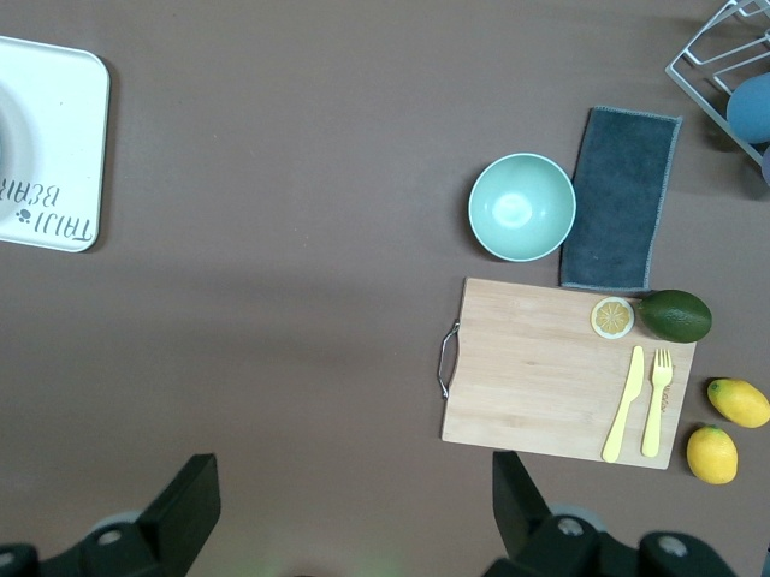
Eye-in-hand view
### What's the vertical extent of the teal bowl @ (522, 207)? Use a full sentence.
As it sits, the teal bowl @ (522, 207) is 0.038 metres tall.

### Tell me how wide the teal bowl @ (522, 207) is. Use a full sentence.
Edge to edge, the teal bowl @ (522, 207) spans 0.131 metres.

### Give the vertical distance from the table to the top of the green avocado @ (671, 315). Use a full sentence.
Measured up from the table, the highest point of the green avocado @ (671, 315) is at 0.070 metres.

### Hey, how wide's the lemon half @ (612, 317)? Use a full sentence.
A grasp on the lemon half @ (612, 317) requires a jaw opening of about 0.057 metres.

